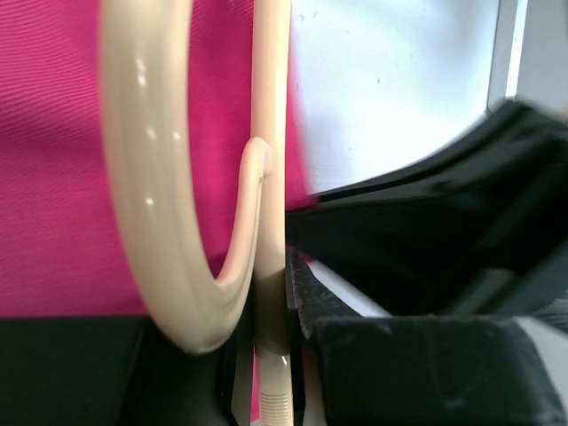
1. How long would a straight line from the hook curve located at x=155, y=222 to pixel x=280, y=133 be? Use a full sentence.
The 3D distance between the hook curve located at x=155, y=222 and pixel x=280, y=133 comes to 2.7 inches.
